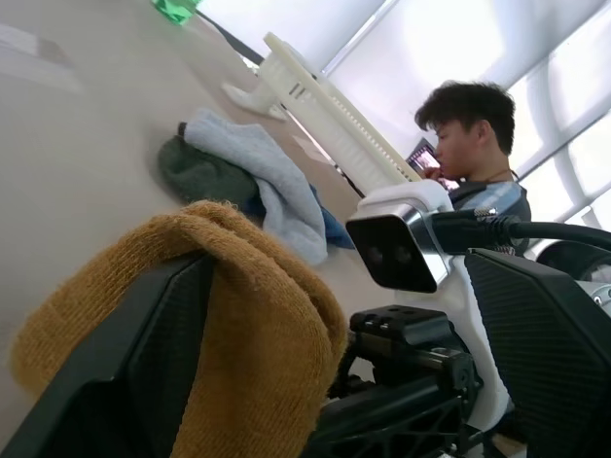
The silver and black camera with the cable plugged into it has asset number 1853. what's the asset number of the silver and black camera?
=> Asset number 1853
Depth reading at the person near (471, 130), in meters? A rough figure will do.
=> 0.96
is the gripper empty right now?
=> No, it's holding a mustard-coloured fabric item.
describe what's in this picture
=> A black gripper holds a mustard fabric item above a pale surface with a small pile of other fabric items, with a robot-mounted camera, a white plastic basket and a dark-haired person beyond.
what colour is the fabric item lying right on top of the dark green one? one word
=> Grey
